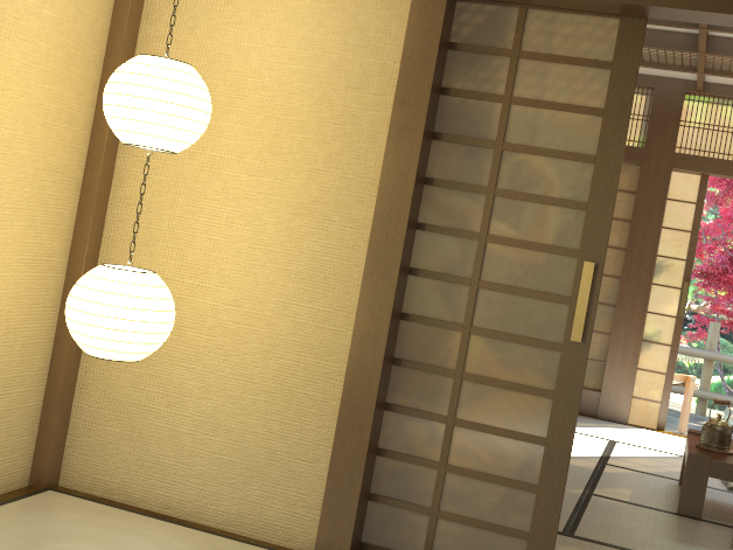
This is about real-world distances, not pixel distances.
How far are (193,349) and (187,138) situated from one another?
1.07 m

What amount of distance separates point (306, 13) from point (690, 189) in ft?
18.6

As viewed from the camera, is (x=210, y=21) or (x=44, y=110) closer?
(x=44, y=110)

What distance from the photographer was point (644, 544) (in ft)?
16.3

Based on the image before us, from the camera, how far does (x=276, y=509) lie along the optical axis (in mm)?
4100

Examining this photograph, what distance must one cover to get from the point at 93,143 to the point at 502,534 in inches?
88.4

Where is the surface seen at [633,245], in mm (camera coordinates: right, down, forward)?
(2287, -250, 8790)

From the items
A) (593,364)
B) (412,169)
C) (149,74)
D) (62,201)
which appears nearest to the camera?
(149,74)

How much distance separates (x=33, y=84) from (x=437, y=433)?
6.59 ft

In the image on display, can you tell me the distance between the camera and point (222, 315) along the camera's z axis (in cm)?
418

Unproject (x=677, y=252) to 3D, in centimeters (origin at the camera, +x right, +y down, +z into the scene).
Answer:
(270, -19, 888)

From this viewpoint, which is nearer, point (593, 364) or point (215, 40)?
point (215, 40)

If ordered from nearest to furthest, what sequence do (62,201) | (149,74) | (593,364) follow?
(149,74) → (62,201) → (593,364)

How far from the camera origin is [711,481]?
6.88 metres

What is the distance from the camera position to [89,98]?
419 cm

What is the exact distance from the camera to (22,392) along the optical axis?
416cm

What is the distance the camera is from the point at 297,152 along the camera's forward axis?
4.09 metres

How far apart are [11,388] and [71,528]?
61cm

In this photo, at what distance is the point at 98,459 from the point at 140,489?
0.74ft

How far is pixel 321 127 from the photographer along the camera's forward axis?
4.06 metres

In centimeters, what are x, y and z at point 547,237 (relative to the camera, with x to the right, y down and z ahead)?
(69, -14, 392)

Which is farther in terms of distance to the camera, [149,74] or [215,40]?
[215,40]

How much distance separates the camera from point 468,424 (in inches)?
157
